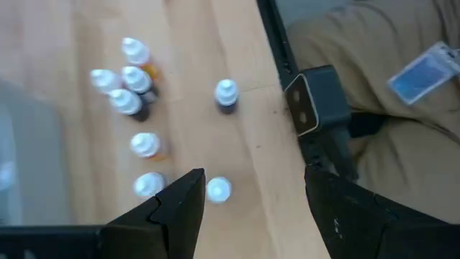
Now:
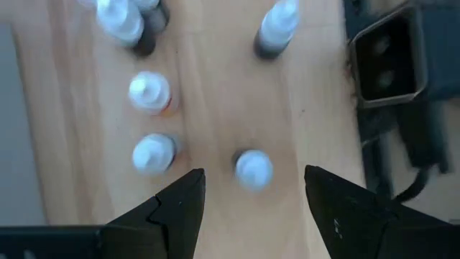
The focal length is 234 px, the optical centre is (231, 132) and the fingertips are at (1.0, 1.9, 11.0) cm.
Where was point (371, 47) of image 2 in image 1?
[293, 97]
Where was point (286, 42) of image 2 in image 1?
[232, 102]
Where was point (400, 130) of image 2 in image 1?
[326, 153]
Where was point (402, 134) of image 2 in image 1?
[328, 156]
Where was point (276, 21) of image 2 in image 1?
[221, 91]
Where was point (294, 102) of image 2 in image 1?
[251, 141]
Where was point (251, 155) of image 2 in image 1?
[218, 181]
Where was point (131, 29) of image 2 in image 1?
[134, 106]
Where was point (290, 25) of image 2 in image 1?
[230, 92]
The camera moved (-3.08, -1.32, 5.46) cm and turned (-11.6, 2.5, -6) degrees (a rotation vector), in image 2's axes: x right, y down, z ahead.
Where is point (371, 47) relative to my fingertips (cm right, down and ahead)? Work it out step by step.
Same point in image 1: (293, 97)
Lens distortion: small
With the camera's turn undone = (293, 97) rotated by (11.6, -2.5, 6) degrees = (291, 54)
Shift in x = 291 − 371 = -80 px
Pixels from centre = 291 − 231 = 60 px
Depth = (focal length × move right − pixels from centre × move ahead) / shift = (234 × (-3.08) − 60 × 5.46) / (-80) = (-720.72 − 327.6) / (-80) = -1048.32 / (-80) = 13.1 cm
Right of the camera = (x − centre x) × depth / focal length = (371 − 231) × 13.1 / 234 = 7.8 cm
Down from the camera = (y − centre y) × depth / focal length = (47 − 132) × 13.1 / 234 = -4.8 cm
From the fingertips = (right, down, depth) − fingertips = (7.8, -4.8, 13.1) − (1.0, 1.9, 11.0) = (6.8, -6.7, 2.1) cm
Would closing now pinch that exact spot? no
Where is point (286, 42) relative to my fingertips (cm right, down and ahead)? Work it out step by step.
Same point in image 1: (232, 102)
Lens distortion: small
With the camera's turn undone = (232, 102) rotated by (11.6, -2.5, 6) degrees = (227, 52)
Shift in x = 227 − 286 = -59 px
Pixels from centre = 227 − 231 = -4 px
Depth = (focal length × move right − pixels from centre × move ahead) / shift = (234 × (-3.08) − (-4) × 5.46) / (-59) = (-720.72 − (-21.84)) / (-59) = -698.88 / (-59) = 11.8 cm
Right of the camera = (x − centre x) × depth / focal length = (286 − 231) × 11.8 / 234 = 2.8 cm
Down from the camera = (y − centre y) × depth / focal length = (42 − 132) × 11.8 / 234 = -4.5 cm
From the fingertips = (right, down, depth) − fingertips = (2.8, -4.5, 11.8) − (1.0, 1.9, 11.0) = (1.8, -6.4, 0.8) cm
Would closing now pinch that exact spot? no
